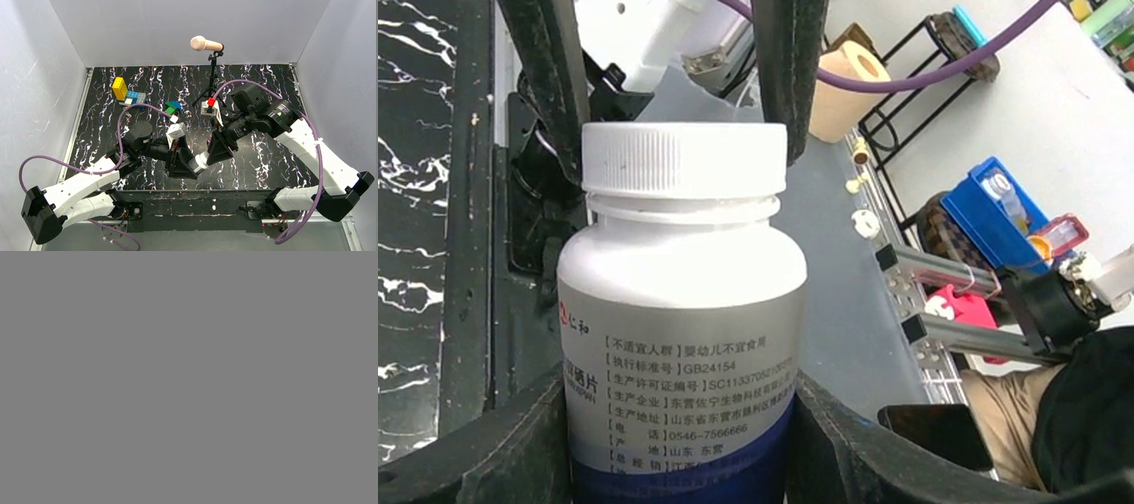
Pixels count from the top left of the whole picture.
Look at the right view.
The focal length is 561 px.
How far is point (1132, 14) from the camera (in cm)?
204.4
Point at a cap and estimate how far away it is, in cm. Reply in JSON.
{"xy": [685, 151], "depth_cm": 9.0}
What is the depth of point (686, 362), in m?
0.10
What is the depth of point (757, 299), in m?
0.10
